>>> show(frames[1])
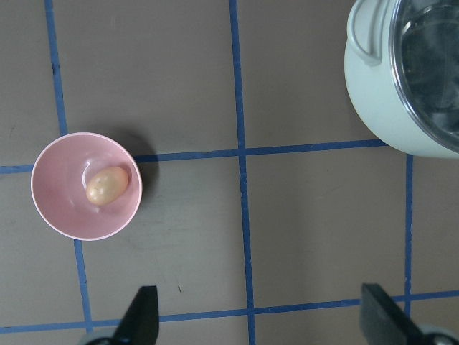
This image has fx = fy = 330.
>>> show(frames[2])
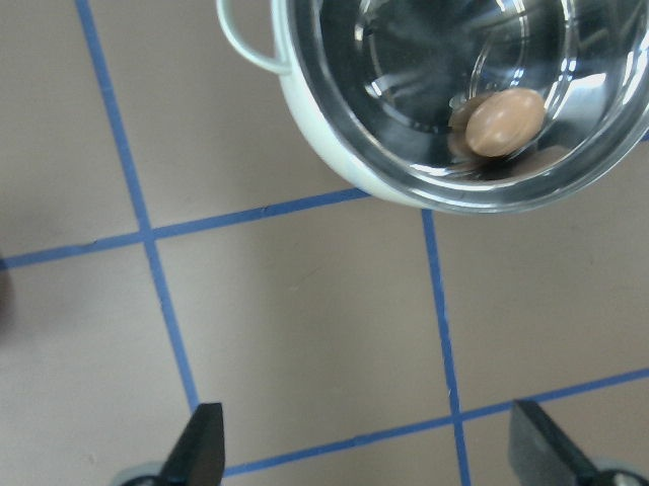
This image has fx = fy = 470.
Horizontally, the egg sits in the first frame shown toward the left.
